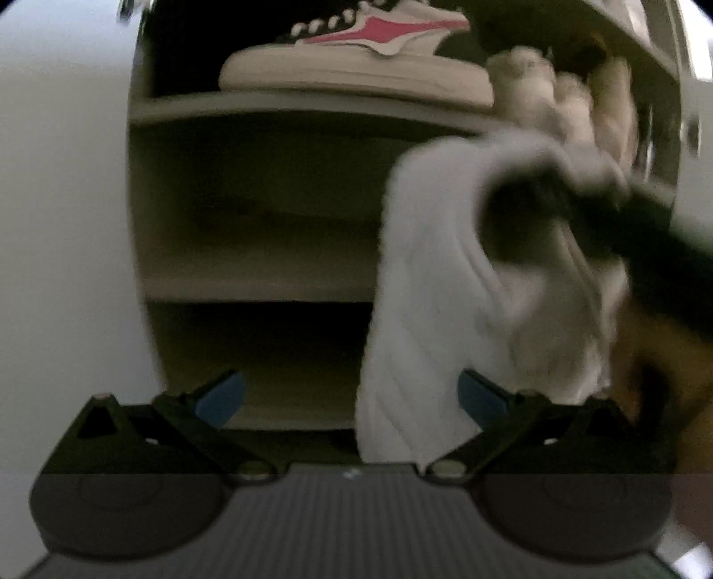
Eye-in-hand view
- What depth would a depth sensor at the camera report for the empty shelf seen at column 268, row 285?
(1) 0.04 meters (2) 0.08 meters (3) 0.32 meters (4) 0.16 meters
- 3
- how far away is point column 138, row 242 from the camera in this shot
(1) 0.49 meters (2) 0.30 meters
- 2
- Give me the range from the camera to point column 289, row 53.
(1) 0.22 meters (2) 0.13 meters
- 1
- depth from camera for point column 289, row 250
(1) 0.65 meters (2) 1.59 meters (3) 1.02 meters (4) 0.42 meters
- 4
